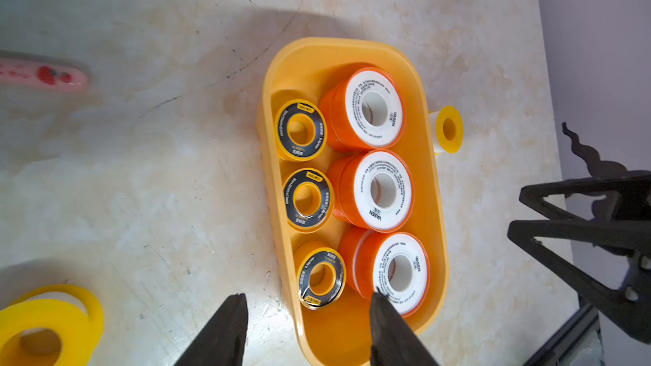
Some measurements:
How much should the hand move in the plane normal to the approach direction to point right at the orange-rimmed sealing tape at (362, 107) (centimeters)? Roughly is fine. Right 6 centimeters and up 3 centimeters.
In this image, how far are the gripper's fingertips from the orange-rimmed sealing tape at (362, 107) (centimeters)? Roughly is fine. ~18 centimeters.
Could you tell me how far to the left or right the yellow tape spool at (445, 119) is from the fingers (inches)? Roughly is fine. Right 7 inches.
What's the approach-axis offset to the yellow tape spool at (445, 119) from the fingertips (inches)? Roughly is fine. ~10 inches.
